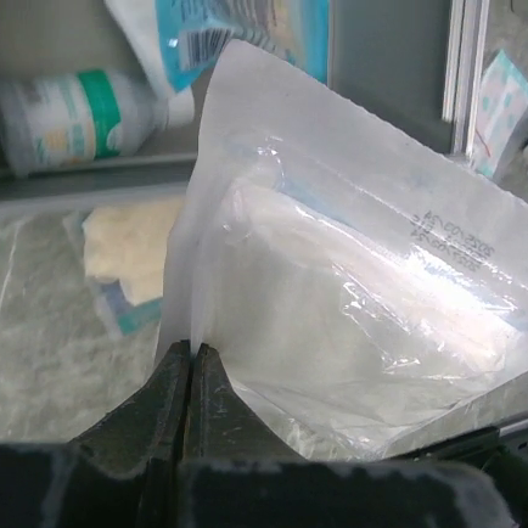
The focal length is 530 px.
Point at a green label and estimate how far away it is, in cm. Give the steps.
Position in the image: (93, 79)
Opposite edges: (93, 71), (112, 155)
Size in the image = √((112 - 93)² + (155 - 71)²) = 86 px
Actual size ≈ 4.1 cm
Distance from the camera = focal length · actual size / size in the image = 530 · 4.1 / 86 = 25.3 cm
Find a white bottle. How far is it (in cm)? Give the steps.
Position in the image: (82, 116)
Opposite edges: (90, 71), (100, 157)
Size in the image = √((100 - 90)² + (157 - 71)²) = 87 px
Actual size ≈ 4.1 cm
Distance from the camera = focal length · actual size / size in the image = 530 · 4.1 / 87 = 25.0 cm
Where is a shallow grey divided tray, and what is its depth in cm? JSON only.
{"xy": [404, 67], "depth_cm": 30.2}
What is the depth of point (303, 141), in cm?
12.9
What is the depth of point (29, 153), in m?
0.246
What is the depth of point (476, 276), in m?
0.144
